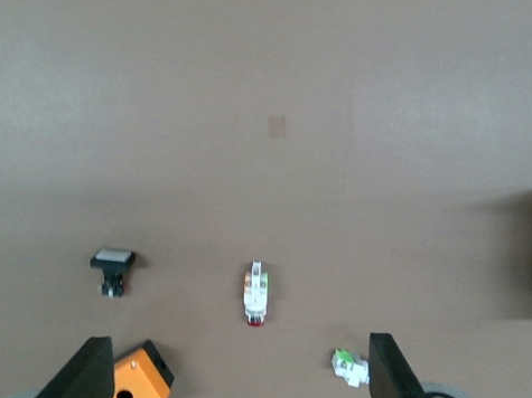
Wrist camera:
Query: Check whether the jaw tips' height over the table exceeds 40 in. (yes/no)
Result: No.
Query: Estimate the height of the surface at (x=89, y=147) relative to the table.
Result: 0.0 in.
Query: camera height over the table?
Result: 22.9 in.
